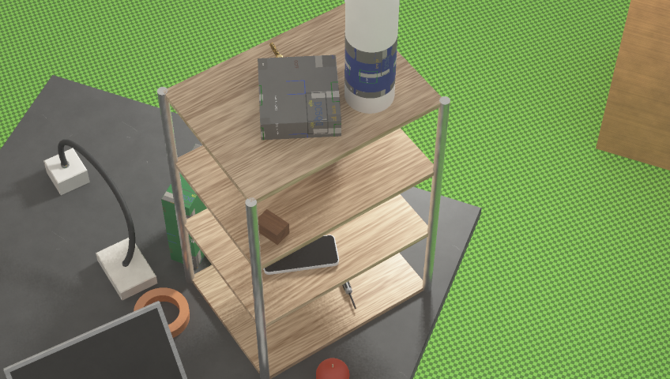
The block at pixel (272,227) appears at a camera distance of 2.5m.
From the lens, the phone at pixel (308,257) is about 2.7m away.
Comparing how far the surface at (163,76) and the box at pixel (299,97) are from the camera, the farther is the surface at (163,76).
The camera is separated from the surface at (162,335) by 2.7m.
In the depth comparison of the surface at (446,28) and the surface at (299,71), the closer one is the surface at (299,71).
